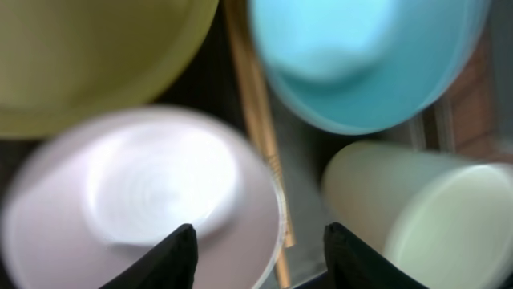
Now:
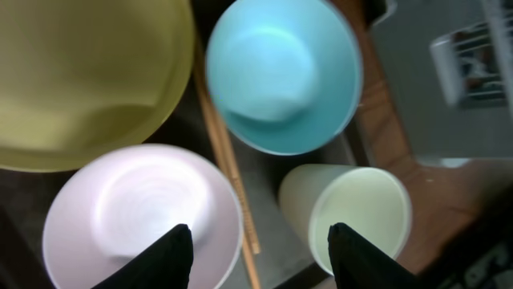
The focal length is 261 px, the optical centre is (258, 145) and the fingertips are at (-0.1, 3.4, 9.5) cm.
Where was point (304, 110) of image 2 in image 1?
[370, 67]
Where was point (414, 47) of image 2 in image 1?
out of view
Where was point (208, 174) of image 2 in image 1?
[236, 152]
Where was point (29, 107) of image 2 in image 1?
out of view
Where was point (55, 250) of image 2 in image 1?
[28, 239]
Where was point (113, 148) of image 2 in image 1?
[107, 110]
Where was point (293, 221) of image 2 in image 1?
[343, 215]
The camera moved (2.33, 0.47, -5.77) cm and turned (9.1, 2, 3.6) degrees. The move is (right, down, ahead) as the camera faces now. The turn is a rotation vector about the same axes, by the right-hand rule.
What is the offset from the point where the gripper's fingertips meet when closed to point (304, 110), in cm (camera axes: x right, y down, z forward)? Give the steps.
Match in image 1: (370, 67)
Lens distortion: small
With the camera's turn undone = (370, 67) rotated by (-9.1, -2, -3.6) degrees = (352, 105)
Shift in x = 352 − 304 = 48 px
Pixels from centre = 352 − 258 = 94 px
Depth = (focal length × move right − pixels from centre × move ahead) ÷ shift = (261 × 2.33 − 94 × (-5.77)) ÷ 48 = (608.13 − (-542.38)) ÷ 48 = 1150.51 ÷ 48 = 24.0 cm
Right of the camera = (x − centre x) × depth ÷ focal length = (304 − 258) × 24.0 ÷ 261 = 4.2 cm
Down from the camera = (y − centre y) × depth ÷ focal length = (110 − 145) × 24.0 ÷ 261 = -3.2 cm
Offset = (right, down, depth) − fingertips = (4.2, -3.2, 24.0) − (-0.1, 3.4, 9.5) = (4.3, -6.6, 14.5) cm
Would closing now pinch that exact spot? no
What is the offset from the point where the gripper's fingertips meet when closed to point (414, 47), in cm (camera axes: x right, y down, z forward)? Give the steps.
Match in image 1: out of view, so can't triangulate
Estimated depth ≈ 22.6 cm
Right of the camera ≈ 13.7 cm
Down from the camera ≈ -8.5 cm
Offset = (right, down, depth) − fingertips = (13.7, -8.5, 22.6) − (-0.1, 3.4, 9.5) = (13.8, -11.9, 13.1) cm
Would closing now pinch that exact spot? no
